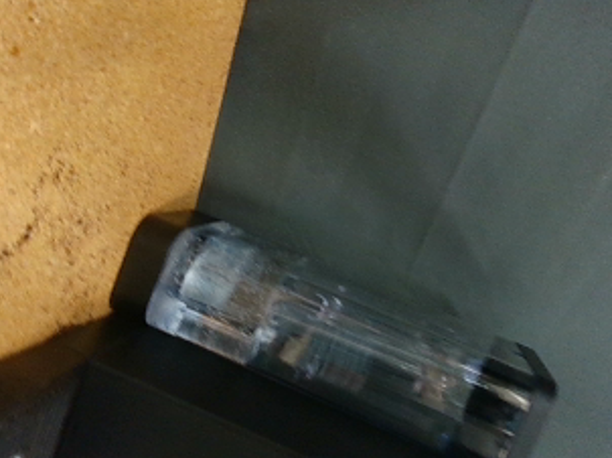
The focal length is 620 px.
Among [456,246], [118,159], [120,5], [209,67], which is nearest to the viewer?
[120,5]

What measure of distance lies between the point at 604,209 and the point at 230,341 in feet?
0.93

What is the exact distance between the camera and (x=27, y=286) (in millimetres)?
338

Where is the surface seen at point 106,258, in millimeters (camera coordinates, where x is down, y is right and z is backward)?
(20, -133, -416)

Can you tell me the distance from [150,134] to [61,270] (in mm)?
102

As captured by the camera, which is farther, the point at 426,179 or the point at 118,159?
the point at 426,179

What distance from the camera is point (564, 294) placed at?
482 millimetres

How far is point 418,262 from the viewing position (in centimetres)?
51.2

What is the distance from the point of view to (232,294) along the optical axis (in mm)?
452

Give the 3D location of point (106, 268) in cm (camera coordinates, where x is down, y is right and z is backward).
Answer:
(2.7, -13.5, -42.1)

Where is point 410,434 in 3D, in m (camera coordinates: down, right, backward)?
(0.141, 0.072, -0.429)

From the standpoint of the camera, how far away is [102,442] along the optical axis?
0.39 m

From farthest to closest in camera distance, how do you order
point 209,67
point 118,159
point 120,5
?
point 209,67 → point 118,159 → point 120,5

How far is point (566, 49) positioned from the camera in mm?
413

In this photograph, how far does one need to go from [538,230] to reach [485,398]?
135 mm

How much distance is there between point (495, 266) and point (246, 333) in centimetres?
20.3

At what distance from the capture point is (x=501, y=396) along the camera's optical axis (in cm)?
41.3

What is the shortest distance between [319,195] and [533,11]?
209mm

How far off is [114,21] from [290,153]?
8.44 inches

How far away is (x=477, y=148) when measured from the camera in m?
0.46

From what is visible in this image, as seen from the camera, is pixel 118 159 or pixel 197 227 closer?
pixel 118 159

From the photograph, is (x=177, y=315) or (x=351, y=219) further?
(x=351, y=219)

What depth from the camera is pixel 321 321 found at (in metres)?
0.44
